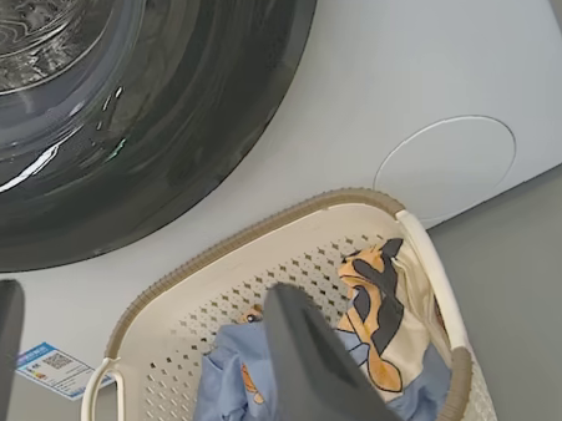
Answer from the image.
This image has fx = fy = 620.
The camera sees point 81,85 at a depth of 42 centimeters.
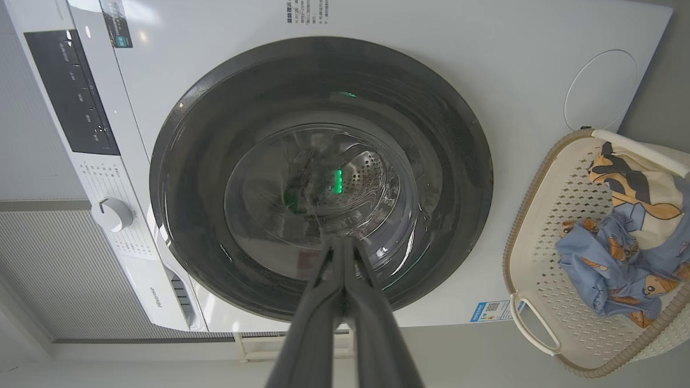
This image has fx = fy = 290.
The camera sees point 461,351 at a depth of 91 centimeters.
